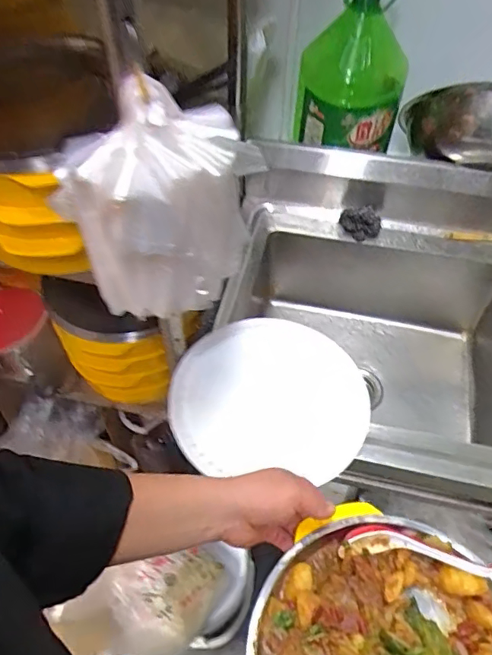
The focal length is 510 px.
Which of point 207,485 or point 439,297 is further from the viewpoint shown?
point 439,297

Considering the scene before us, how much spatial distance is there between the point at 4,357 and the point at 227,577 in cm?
68.3

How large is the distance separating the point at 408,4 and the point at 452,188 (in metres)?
0.450

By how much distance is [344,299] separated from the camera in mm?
1237

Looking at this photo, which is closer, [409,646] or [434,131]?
[409,646]

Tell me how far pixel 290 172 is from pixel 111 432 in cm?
72.6

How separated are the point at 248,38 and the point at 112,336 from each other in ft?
1.861

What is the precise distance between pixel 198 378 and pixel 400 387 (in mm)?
620

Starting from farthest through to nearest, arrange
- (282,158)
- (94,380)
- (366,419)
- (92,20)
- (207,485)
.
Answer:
1. (282,158)
2. (94,380)
3. (366,419)
4. (92,20)
5. (207,485)

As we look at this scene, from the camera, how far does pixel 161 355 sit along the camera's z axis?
0.968 metres

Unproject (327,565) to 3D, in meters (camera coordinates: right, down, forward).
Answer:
(0.091, 0.267, 0.574)

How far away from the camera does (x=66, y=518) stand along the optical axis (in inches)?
18.62

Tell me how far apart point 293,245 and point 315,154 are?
0.198 metres

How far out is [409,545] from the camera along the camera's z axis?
57.0cm

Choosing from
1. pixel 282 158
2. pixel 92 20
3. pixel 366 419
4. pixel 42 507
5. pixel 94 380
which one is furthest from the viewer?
pixel 282 158

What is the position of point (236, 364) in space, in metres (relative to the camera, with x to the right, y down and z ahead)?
(-0.018, 0.065, 0.906)

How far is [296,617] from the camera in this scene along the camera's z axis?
1.731 feet

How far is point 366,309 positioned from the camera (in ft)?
4.079

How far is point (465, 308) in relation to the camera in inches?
45.64

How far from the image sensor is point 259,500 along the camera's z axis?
51.6 cm

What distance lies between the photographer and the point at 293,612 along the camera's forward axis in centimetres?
53.8

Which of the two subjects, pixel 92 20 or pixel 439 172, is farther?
pixel 439 172

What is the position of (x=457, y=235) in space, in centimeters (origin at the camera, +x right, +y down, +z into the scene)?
(44.8, -19.4, 108.5)
